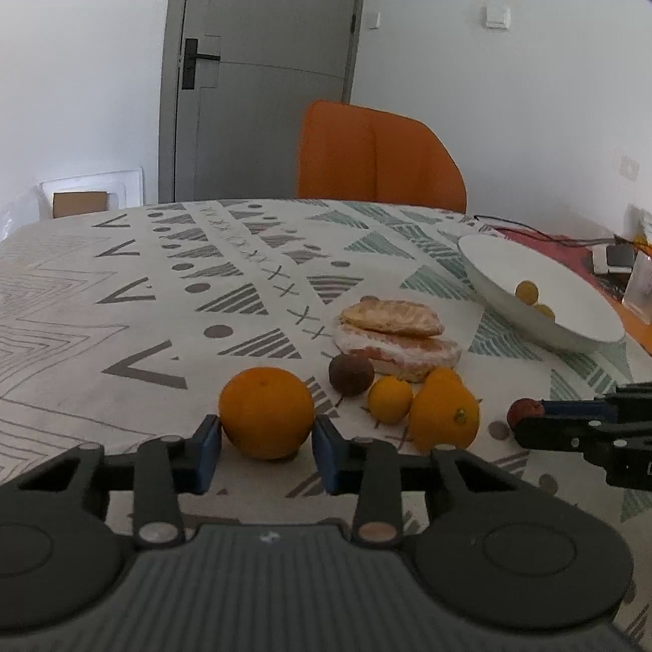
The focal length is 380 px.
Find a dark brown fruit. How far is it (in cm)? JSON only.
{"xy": [352, 374], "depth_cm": 19.8}
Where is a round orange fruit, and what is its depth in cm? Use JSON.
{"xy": [265, 406], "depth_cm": 14.5}
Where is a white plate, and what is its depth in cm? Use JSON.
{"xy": [497, 263], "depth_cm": 36.0}
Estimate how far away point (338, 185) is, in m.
0.718
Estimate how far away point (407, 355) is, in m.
0.213
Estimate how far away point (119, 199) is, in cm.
144.1
